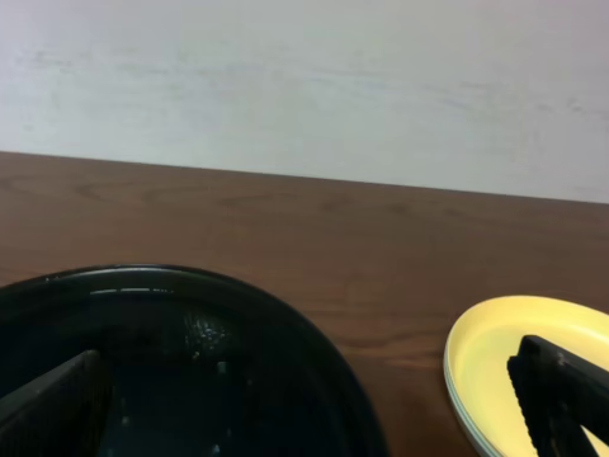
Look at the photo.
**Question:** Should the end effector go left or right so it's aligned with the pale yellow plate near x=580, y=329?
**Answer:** right

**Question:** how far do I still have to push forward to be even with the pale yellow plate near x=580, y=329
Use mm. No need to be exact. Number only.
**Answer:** 204

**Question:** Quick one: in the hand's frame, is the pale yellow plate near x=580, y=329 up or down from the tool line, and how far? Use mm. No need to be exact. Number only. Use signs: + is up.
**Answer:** -148

